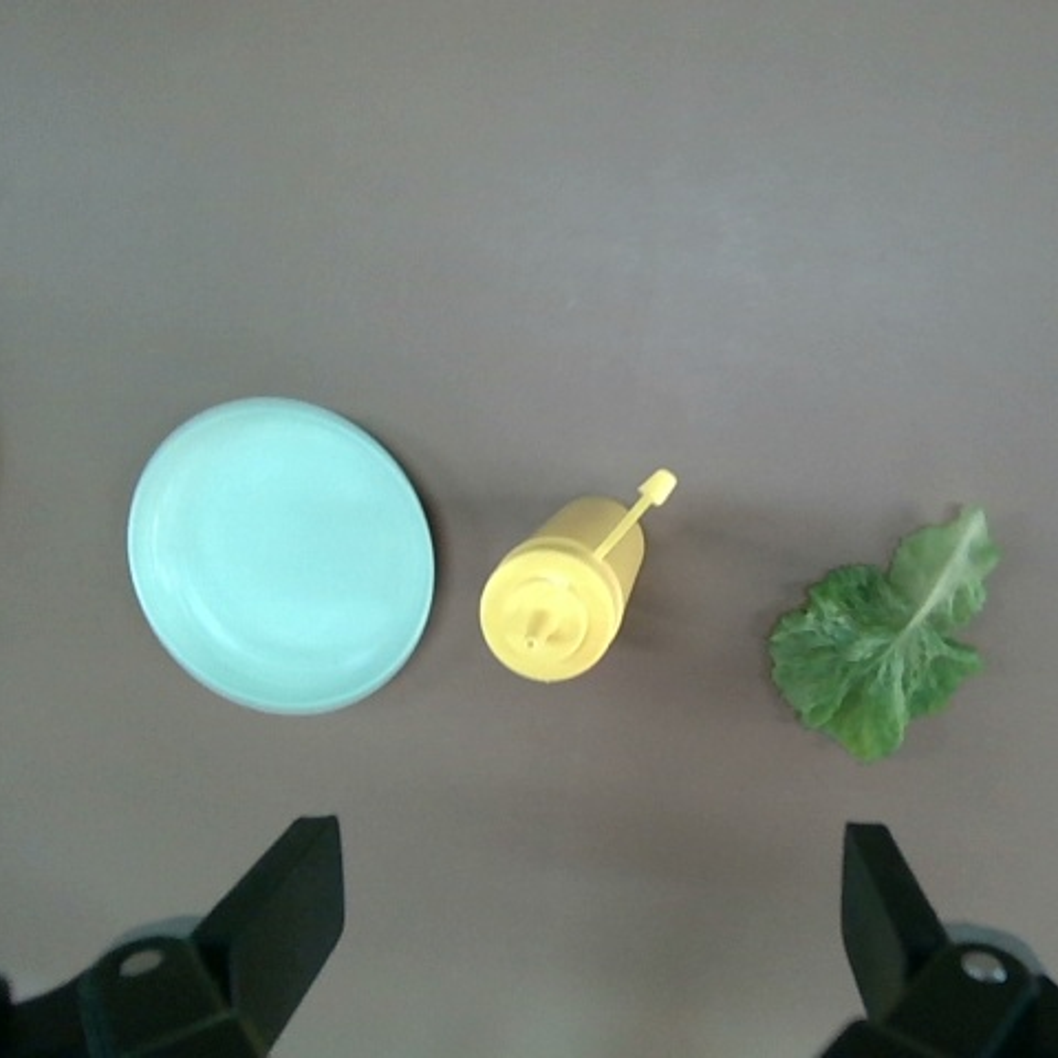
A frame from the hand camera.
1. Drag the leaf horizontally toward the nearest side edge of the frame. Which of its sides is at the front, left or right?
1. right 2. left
1
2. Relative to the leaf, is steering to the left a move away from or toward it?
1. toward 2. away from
2
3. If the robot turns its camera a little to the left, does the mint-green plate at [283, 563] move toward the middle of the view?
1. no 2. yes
2
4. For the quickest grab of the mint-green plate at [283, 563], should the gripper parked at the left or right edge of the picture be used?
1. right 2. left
2
